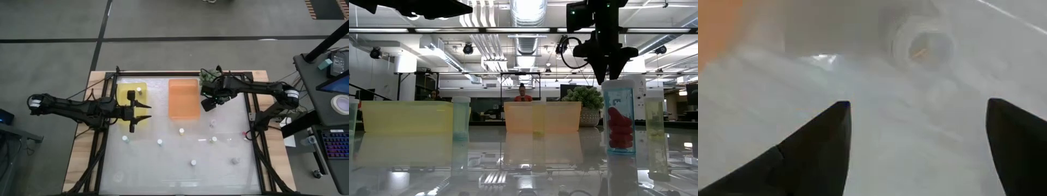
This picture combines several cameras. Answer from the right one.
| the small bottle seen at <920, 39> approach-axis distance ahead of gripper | 11.4 cm |
